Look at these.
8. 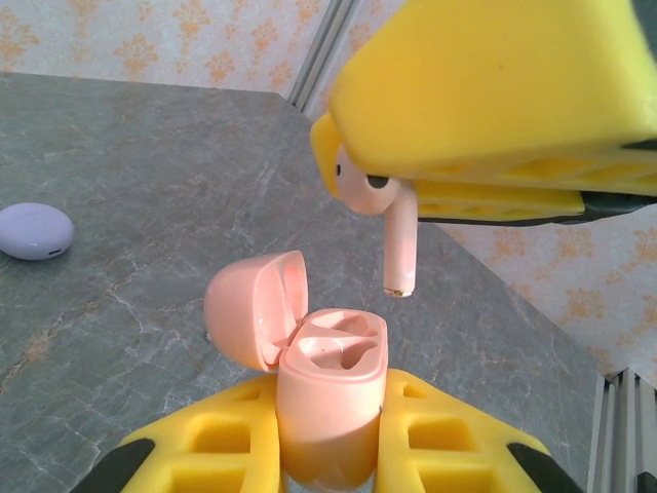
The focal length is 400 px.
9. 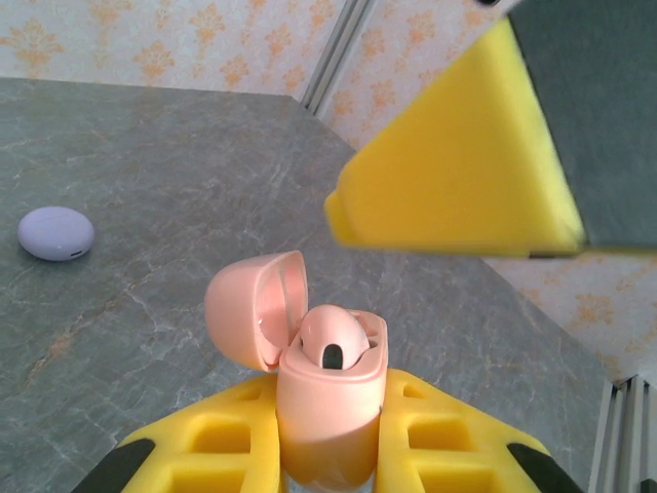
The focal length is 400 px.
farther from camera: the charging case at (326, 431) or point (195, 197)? It would be point (195, 197).
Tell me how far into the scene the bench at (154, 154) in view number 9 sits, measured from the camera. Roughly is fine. Around 459 mm.
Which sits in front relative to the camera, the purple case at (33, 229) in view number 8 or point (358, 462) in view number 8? Point (358, 462) in view number 8 is closer.
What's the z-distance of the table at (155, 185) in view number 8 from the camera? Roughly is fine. Close to 411 mm.
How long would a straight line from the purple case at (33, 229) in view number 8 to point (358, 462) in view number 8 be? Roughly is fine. That's roughly 304 mm.
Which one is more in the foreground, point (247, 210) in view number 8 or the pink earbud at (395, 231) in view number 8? Pretty sure it's the pink earbud at (395, 231) in view number 8.
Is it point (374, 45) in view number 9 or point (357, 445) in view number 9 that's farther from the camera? point (374, 45) in view number 9
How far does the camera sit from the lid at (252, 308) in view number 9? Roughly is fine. Looks like 70 mm.
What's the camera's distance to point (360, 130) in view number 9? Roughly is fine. 794 mm.
